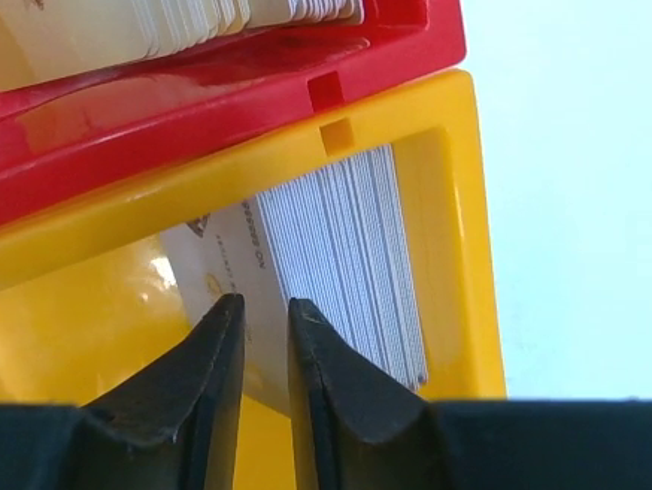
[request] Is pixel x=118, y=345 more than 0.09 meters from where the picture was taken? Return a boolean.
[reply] true
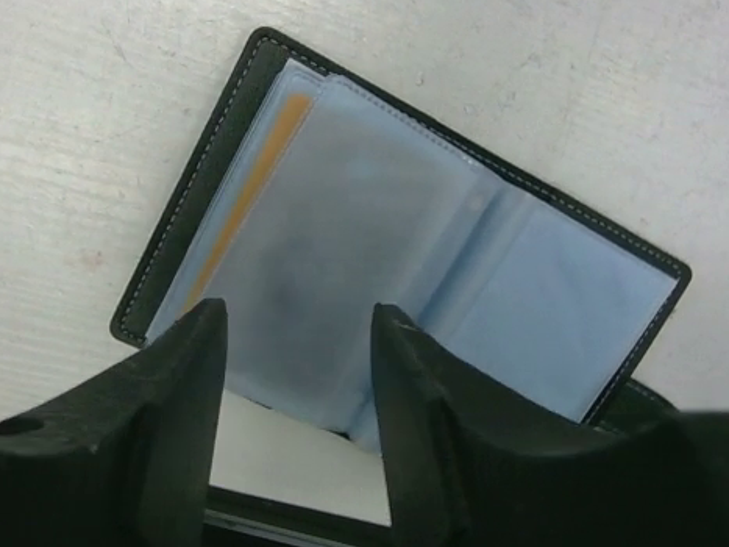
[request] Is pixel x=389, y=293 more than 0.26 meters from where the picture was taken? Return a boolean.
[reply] false
